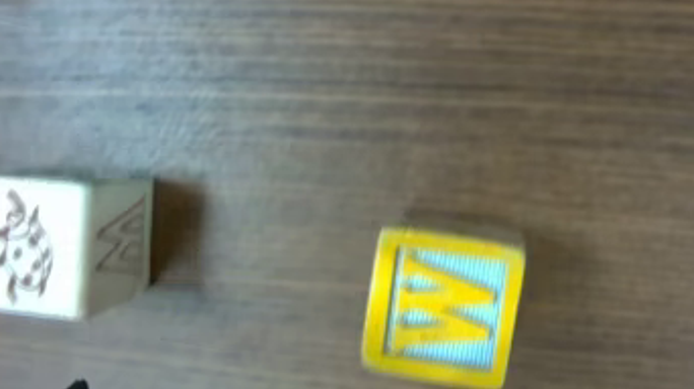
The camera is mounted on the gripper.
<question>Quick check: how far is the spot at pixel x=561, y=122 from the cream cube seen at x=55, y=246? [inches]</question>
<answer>4.6 in</answer>
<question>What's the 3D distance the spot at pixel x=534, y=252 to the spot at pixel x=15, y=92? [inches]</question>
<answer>5.6 in</answer>
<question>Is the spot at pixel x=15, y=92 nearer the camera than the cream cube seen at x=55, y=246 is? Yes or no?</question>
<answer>no</answer>
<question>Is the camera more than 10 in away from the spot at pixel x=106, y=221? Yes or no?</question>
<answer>no</answer>
